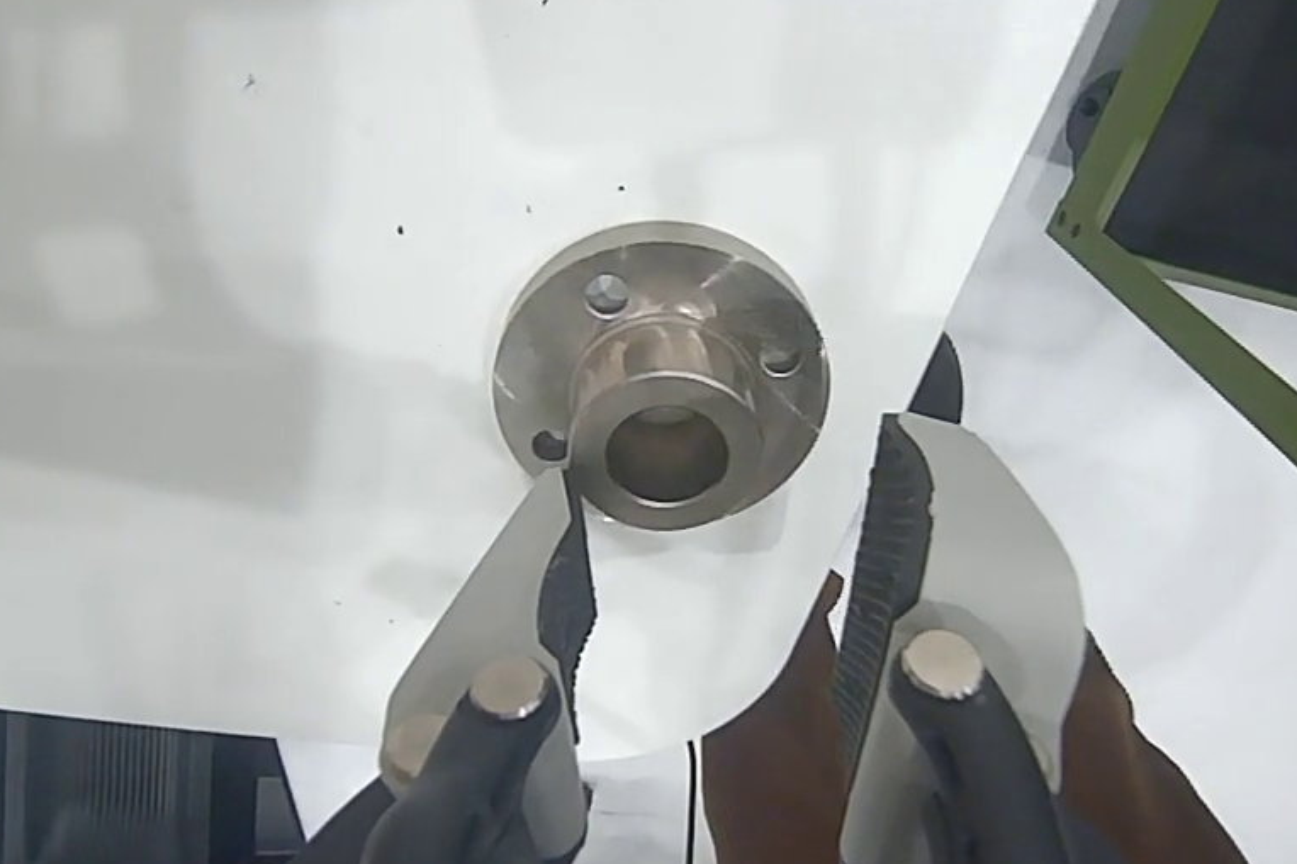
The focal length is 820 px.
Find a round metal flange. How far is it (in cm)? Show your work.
Location: (657, 362)
Edge pixels: (524, 293), (806, 454)
Apparent size = sqrt((806 - 524)**2 + (454 - 293)**2) = 325 px
Actual size ~ 5.3 cm
Distance from the camera = focal length * actual size / apparent size = 820 * 5.3 / 325 = 13.4 cm
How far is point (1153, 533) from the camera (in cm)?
105.1
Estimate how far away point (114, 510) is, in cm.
15.0
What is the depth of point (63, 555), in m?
0.156
